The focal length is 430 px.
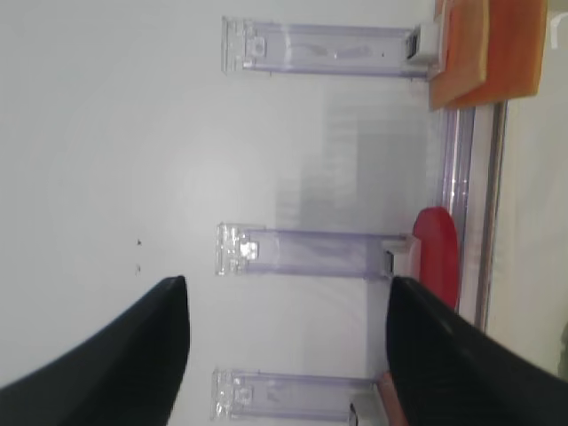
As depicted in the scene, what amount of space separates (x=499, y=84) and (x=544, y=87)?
92 millimetres

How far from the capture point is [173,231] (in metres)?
0.339

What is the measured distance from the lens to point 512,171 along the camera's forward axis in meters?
0.328

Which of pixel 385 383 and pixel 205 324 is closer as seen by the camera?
pixel 385 383

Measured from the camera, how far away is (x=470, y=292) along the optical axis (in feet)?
1.101

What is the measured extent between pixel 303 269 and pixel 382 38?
0.603 ft

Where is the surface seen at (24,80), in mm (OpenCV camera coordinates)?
(-198, -86, 333)

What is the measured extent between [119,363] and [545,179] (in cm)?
33.9

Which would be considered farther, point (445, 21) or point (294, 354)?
point (294, 354)

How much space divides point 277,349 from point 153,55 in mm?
246

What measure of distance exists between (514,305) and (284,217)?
0.189 m

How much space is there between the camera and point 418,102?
326 mm

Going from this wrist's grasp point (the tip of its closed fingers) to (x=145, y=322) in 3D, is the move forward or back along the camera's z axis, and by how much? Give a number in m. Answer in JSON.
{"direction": "back", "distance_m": 0.031}

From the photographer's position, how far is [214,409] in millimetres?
349

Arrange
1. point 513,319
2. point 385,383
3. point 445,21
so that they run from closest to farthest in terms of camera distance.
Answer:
1. point 445,21
2. point 385,383
3. point 513,319

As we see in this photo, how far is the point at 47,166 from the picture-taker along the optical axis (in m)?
0.338

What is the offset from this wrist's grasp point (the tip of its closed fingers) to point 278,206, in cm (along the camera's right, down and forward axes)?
(-0.6, -1.8, 21.5)

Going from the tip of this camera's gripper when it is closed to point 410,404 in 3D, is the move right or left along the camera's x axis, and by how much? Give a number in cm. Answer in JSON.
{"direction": "right", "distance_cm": 2.8}

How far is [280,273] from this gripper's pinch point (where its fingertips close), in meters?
0.221

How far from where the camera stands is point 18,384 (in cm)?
6.9

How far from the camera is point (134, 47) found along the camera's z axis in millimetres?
329

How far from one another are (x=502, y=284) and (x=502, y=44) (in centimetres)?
18.0

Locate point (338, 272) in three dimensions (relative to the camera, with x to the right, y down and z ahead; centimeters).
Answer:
(4.2, 6.2, 33.9)

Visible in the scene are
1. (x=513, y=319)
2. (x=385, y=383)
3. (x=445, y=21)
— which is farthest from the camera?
(x=513, y=319)

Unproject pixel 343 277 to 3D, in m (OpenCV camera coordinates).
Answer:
(0.046, 0.065, 0.339)

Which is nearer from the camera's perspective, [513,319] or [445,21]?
[445,21]

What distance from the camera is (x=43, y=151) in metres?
0.337
